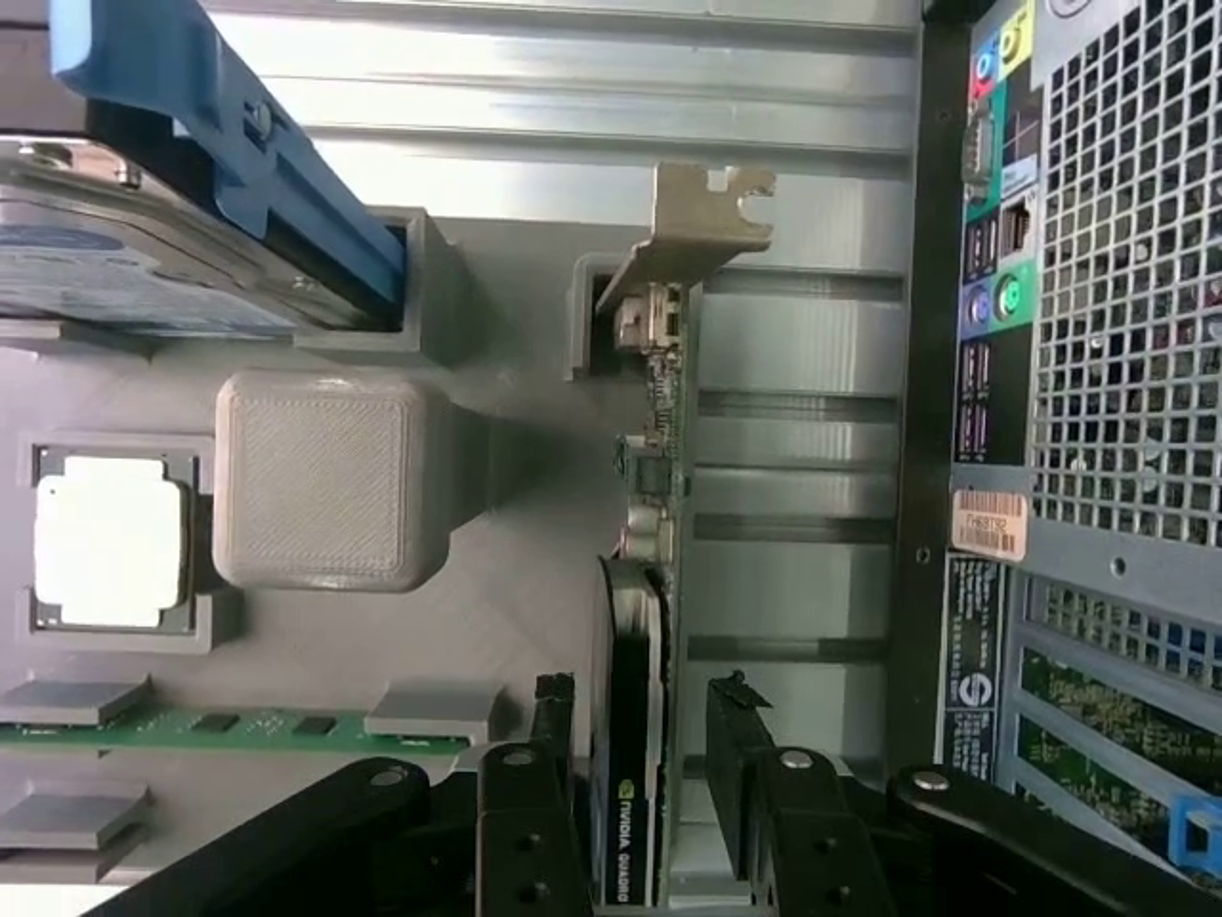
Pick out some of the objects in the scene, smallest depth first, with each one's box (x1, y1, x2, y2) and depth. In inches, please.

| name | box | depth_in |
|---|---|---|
| hard drive | [0, 139, 369, 338] | 4.6 |
| gray plastic holder | [294, 210, 474, 369] | 8.3 |
| gray plastic holder | [0, 676, 151, 728] | 8.5 |
| green RAM stick | [0, 705, 470, 757] | 8.6 |
| gray plastic holder | [0, 779, 149, 852] | 8.7 |
| gray plastic holder | [13, 432, 242, 655] | 8.8 |
| gray plastic holder | [365, 682, 506, 745] | 8.8 |

